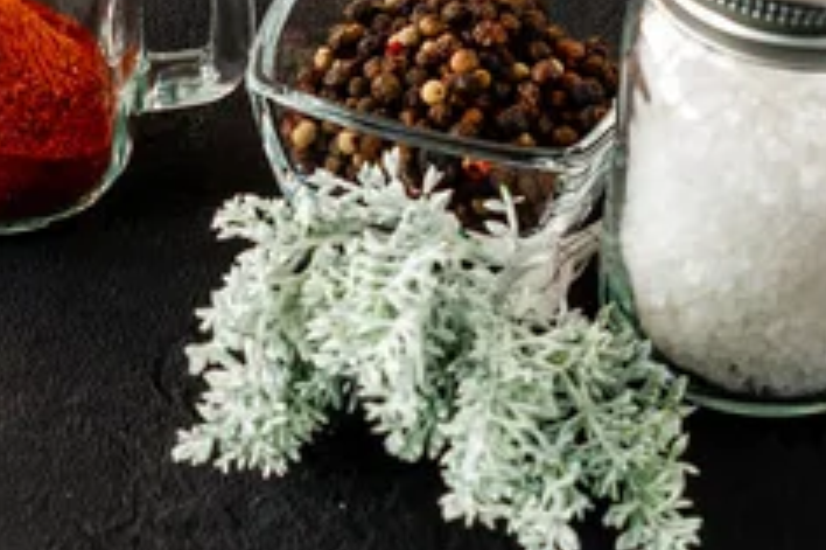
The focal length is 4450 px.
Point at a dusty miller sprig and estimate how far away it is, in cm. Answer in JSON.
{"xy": [442, 373], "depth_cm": 67.0}
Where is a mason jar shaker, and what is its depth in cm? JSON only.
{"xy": [803, 124], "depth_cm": 65.9}
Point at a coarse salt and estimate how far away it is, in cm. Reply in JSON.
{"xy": [775, 215], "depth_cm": 66.2}
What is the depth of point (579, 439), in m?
0.68
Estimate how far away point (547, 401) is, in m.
0.66
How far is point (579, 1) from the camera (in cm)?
75.1
